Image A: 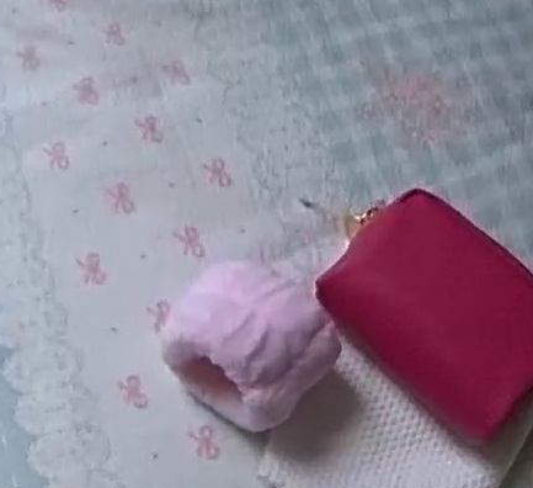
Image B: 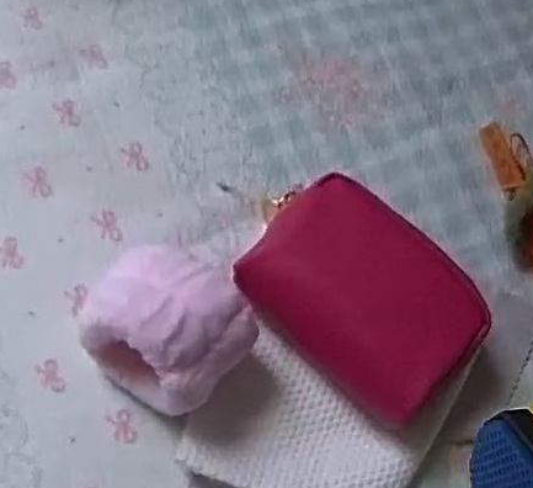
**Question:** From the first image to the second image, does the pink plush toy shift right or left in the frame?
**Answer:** Left

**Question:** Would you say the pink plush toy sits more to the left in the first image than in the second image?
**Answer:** No

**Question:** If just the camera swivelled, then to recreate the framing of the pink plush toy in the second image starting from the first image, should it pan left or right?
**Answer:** Right

